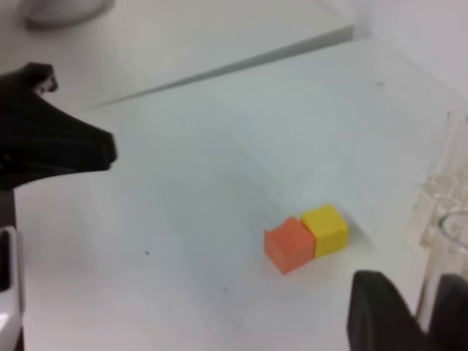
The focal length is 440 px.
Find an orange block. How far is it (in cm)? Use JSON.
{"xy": [289, 244], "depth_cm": 41.9}
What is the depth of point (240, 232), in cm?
46.6
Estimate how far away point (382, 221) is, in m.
0.47
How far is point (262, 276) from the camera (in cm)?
42.7
